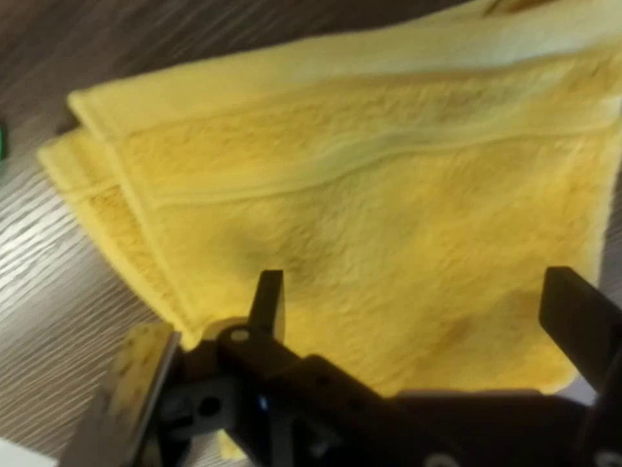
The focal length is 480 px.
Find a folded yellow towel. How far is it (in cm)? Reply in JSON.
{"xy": [375, 187], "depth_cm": 15.3}
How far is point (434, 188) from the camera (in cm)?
15.6
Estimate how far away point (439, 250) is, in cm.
16.7
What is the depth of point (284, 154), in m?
0.145
